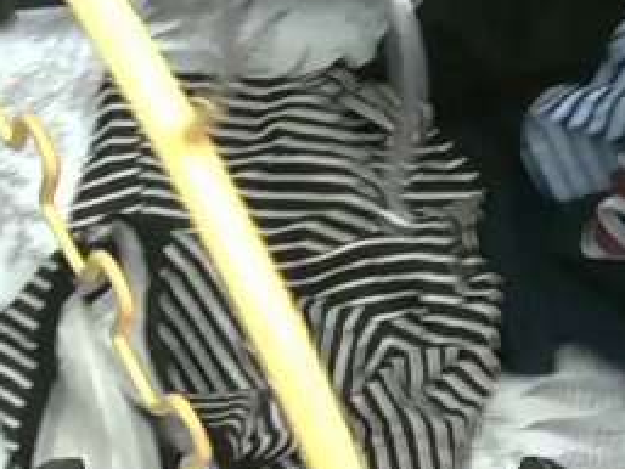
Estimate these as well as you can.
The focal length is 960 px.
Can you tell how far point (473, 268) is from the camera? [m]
Approximately 0.463 meters
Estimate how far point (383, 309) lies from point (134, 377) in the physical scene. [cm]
Approximately 12.4 centimeters
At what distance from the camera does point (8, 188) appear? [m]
Approximately 0.524 meters
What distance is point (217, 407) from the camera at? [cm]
Approximately 37.9 centimeters
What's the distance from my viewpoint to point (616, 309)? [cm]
Approximately 47.3 centimeters
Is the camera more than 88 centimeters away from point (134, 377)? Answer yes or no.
No
